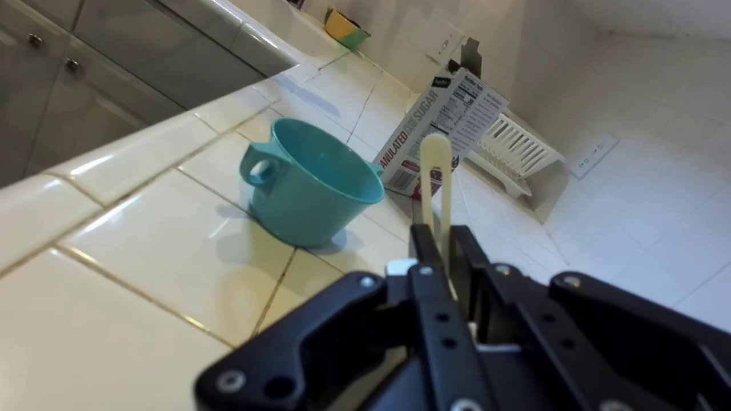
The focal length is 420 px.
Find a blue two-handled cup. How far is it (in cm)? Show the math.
Position in the image: (313, 178)
Edge pixels: (247, 150), (353, 218)
Size in pixels = √((353 - 247)² + (218 - 150)²) = 126 px
Real size ≈ 8.6 cm
Depth = focal length · real size / size in pixels = 420 · 8.6 / 126 = 28.7 cm
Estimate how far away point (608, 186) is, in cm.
83.6
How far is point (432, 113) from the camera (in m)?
0.475
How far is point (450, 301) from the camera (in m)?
0.105
